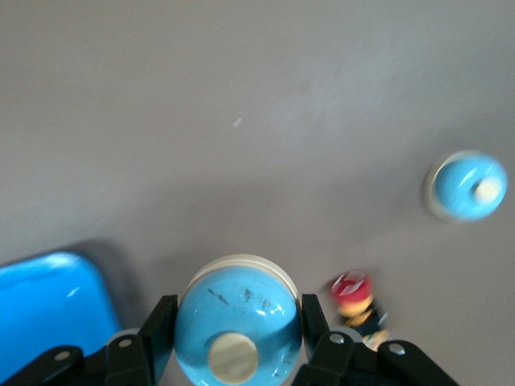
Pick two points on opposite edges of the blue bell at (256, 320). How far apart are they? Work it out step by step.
Physical size ≈ 5.4 cm
Endpoints: (176, 320), (301, 320)
Size in pixels = 301 - 176 = 125 px
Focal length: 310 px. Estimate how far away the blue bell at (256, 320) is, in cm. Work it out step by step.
Distance from the camera = focal length * physical size / size in pixels = 310 * 5.4 / 125 = 13.4 cm
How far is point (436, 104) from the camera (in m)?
0.295
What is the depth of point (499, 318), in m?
0.322
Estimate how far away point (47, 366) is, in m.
0.098
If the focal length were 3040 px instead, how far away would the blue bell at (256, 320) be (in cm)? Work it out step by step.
Distance from the camera = focal length * physical size / size in pixels = 3040 * 5.4 / 125 = 131.3 cm
